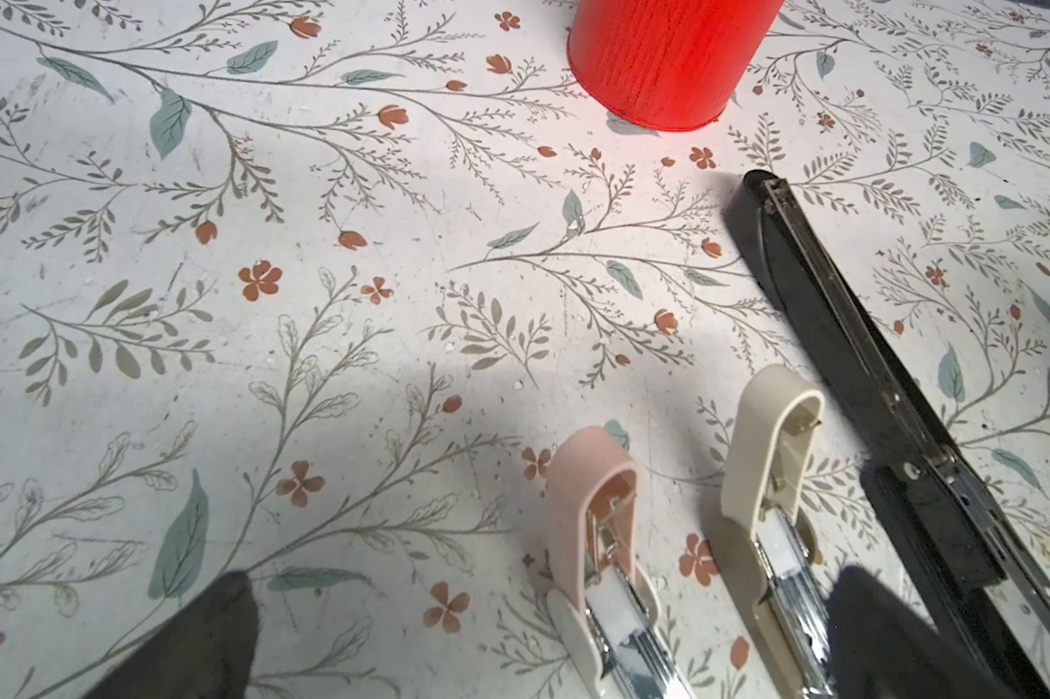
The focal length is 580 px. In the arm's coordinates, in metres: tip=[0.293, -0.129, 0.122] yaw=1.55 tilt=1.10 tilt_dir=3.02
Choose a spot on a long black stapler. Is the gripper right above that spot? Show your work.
Long black stapler: pixel (876, 398)
Going straight down, the gripper lands at: (462, 661)
Offset right in the image ≈ 0.163 m
Offset up in the image ≈ 0.086 m
Image right, in the arm's axes = (cos(yaw), sin(yaw)) = (cos(1.55), sin(1.55)) = (0.021, 1.000)
Image up, in the arm's axes = (-sin(yaw), cos(yaw)) = (-1.000, 0.021)
Move = offset right × image right + offset up × image up = 0.163 × (0.021, 1.000) + 0.086 × (-1.000, 0.021) = (-0.083, 0.165) m
New position = tip + move = (0.293, -0.129) + (-0.083, 0.165) = (0.210, 0.036) m
Distance to move = √((-0.083)² + 0.165²) = 0.185 m
Lined up (within 0.02 m)? 0.185 ≥ 0.02, so no
